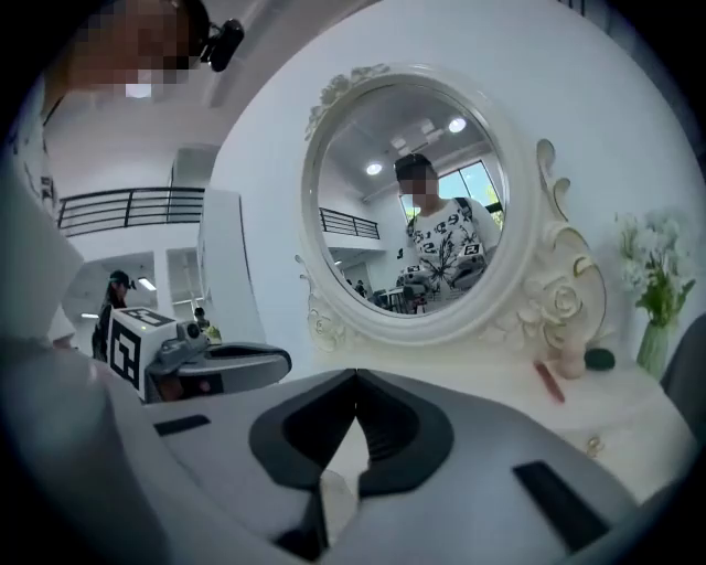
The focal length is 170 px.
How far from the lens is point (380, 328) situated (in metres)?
0.339

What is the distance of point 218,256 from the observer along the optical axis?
0.900 m

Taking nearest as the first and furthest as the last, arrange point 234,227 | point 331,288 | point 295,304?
point 331,288 → point 295,304 → point 234,227

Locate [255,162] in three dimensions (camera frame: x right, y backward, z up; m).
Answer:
(-0.580, -0.770, 0.711)

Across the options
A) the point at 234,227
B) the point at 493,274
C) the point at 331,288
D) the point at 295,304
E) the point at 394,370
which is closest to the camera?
the point at 493,274

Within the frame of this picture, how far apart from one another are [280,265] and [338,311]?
0.373 m

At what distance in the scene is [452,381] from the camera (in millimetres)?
247

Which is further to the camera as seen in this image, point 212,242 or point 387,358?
point 212,242

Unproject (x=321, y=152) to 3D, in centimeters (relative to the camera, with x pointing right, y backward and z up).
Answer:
(-10.2, -44.2, 41.2)

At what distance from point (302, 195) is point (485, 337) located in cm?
55.6

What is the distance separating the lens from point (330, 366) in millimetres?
466

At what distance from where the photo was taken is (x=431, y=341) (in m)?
0.273

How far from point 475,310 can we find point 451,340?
0.067 m

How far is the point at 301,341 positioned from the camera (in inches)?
23.93

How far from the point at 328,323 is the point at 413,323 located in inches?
9.69

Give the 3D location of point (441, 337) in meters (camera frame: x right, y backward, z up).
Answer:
(0.152, -0.261, -0.093)

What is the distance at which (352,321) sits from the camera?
15.42 inches

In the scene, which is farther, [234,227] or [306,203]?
[234,227]

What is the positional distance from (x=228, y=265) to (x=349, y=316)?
39.31 inches

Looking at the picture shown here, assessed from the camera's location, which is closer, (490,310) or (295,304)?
(490,310)

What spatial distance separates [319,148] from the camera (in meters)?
0.429

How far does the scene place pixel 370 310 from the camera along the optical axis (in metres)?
0.380

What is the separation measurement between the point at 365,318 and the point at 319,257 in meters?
0.218
